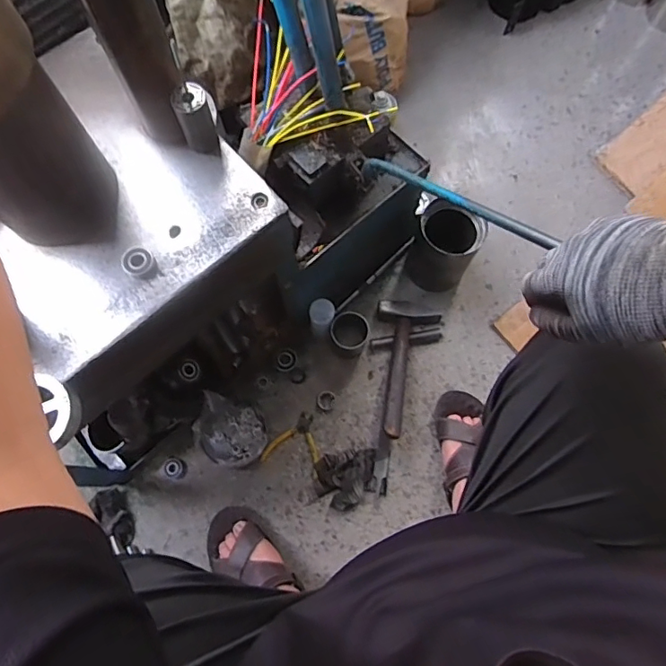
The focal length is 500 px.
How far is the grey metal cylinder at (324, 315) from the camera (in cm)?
93.2
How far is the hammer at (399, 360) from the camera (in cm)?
93.0
